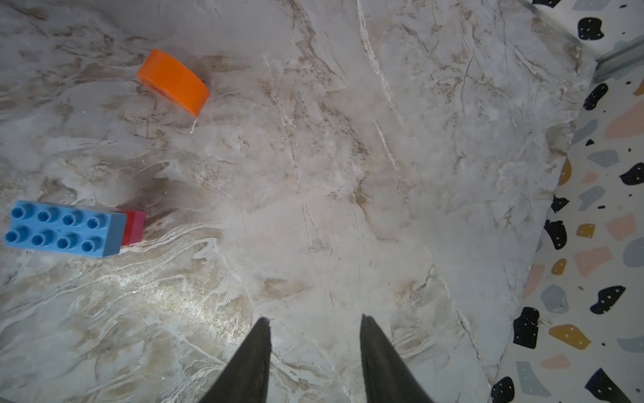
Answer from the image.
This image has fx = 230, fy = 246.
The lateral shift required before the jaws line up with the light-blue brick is 0.202 meters to the left.
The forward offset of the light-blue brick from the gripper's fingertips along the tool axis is 0.078 meters.
